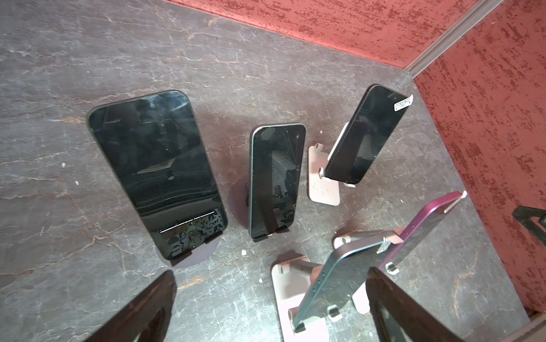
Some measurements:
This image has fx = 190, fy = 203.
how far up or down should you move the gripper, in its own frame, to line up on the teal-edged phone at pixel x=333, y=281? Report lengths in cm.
Move the gripper 6.9cm down.

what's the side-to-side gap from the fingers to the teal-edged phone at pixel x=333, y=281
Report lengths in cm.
Something like 5.5cm to the right.

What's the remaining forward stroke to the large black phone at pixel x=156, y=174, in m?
0.083m ahead.

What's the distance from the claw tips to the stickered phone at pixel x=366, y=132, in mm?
approx 261mm

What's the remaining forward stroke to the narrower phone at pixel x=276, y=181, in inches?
5.6in ahead.

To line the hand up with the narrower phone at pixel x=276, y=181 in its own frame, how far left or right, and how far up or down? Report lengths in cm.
Move 0.7cm to the right and 3.1cm down.

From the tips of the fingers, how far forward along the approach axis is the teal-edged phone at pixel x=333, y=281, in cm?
Still 4.6cm.

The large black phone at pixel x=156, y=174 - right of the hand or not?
no

